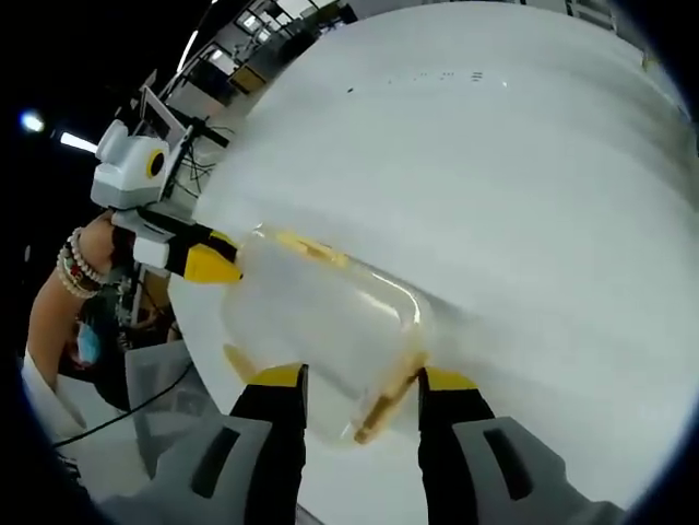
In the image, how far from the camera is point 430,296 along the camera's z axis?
174 millimetres

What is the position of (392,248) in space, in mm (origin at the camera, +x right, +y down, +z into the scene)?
(30, -15, 201)

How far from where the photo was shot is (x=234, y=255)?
0.206m

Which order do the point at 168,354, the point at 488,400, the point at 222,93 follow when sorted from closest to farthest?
the point at 488,400 < the point at 168,354 < the point at 222,93

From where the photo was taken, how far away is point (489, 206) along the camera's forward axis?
0.165 m

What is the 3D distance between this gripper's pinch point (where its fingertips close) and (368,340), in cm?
5.3

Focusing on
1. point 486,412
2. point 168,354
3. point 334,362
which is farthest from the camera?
point 168,354

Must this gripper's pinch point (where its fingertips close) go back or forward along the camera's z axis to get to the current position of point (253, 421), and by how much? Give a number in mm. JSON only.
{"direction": "back", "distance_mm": 72}

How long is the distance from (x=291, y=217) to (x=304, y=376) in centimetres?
23.2

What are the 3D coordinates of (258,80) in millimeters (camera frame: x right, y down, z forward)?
(-2102, -3906, 3335)

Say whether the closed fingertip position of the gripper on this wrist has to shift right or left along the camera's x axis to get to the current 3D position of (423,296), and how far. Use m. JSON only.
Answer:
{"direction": "right", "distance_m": 0.040}

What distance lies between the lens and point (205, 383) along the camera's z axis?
316mm

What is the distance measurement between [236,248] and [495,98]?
1.086 feet

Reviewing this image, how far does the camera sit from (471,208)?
0.173 meters

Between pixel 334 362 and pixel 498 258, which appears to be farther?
pixel 334 362

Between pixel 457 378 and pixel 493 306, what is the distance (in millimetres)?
84

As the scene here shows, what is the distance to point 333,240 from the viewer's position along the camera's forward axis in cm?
23.8

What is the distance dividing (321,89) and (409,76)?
20.9cm

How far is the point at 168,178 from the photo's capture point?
0.472m

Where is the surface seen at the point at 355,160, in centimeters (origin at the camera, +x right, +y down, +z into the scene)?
(-0.3, -12.6, 25.5)

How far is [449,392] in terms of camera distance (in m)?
0.078

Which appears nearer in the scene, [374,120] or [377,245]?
[377,245]

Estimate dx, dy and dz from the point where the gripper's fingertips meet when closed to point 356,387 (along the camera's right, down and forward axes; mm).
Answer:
(-13, 49, 53)

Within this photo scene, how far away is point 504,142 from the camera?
0.546 feet

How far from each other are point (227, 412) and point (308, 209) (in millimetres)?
335

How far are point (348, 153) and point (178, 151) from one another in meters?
0.599

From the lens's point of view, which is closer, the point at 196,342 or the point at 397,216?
the point at 397,216
